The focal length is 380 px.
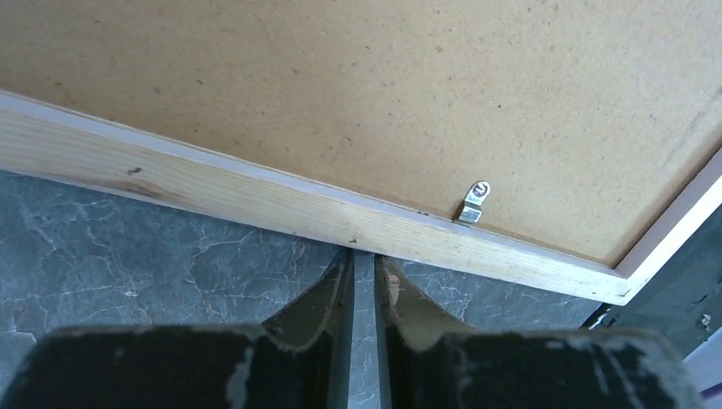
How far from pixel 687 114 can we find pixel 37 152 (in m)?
0.21

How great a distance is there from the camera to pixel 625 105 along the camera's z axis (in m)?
0.13

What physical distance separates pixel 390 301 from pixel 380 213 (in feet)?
0.12

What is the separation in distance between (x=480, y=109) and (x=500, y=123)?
1.0cm

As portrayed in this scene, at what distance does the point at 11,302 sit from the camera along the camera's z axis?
0.414ft

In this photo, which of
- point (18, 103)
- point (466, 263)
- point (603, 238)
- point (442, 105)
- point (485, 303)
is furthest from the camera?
point (485, 303)

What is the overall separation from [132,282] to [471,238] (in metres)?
0.12

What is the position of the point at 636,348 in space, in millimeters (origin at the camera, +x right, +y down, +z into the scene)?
(24, 12, 32)

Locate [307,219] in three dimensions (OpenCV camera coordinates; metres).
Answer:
(-0.016, 0.005, 0.115)

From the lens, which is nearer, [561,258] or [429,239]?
[429,239]

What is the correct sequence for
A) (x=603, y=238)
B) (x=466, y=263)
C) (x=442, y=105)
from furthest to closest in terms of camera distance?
1. (x=603, y=238)
2. (x=466, y=263)
3. (x=442, y=105)

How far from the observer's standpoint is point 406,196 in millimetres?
131

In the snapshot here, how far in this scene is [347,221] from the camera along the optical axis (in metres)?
0.12

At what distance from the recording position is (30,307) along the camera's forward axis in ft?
0.42

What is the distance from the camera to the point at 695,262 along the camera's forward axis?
21.1cm

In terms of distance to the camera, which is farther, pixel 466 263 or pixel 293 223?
pixel 466 263

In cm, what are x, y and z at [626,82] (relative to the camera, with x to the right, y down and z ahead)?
(9.0, -4.1, 12.7)

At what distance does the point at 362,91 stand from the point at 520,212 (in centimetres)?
8.1

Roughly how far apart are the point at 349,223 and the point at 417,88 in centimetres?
4.5

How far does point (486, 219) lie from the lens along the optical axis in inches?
5.69

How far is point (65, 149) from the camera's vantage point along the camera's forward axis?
90mm

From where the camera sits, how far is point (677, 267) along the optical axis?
21.0cm
